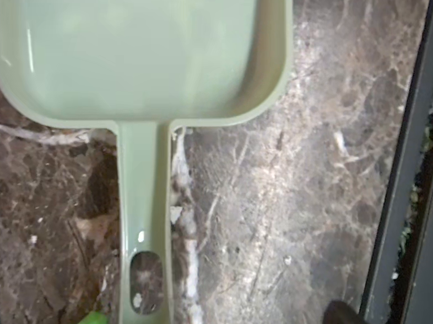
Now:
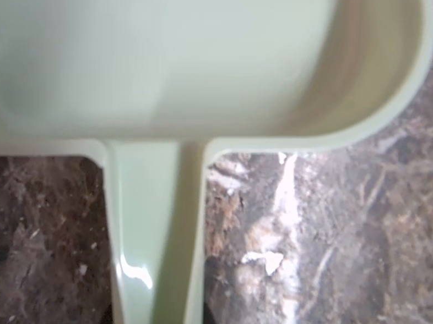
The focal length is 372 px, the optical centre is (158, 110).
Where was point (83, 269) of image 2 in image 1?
[34, 239]
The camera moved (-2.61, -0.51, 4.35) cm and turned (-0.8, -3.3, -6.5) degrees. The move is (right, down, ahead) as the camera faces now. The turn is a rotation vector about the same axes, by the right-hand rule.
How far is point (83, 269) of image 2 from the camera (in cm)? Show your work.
In image 1: (34, 239)
Lens distortion: small, but non-square pixels can throw off triangulation
Estimated depth ≈ 12.6 cm
